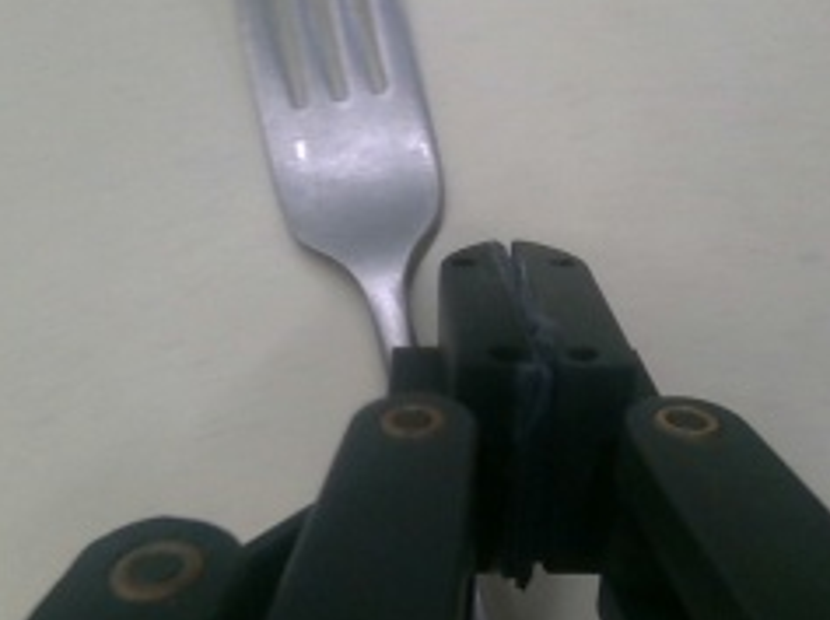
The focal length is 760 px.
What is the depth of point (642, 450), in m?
0.075
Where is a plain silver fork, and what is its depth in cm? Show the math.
Position in the image: (337, 110)
Edges: (272, 167), (432, 131)
Size in the image = √((432 − 272)² + (167 − 131)²) = 164 px
True size ≈ 2.4 cm
Distance from the camera = focal length × true size ÷ size in the image = 760 × 2.4 ÷ 164 = 11.1 cm
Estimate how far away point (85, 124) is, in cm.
10.8
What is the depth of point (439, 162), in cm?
11.3
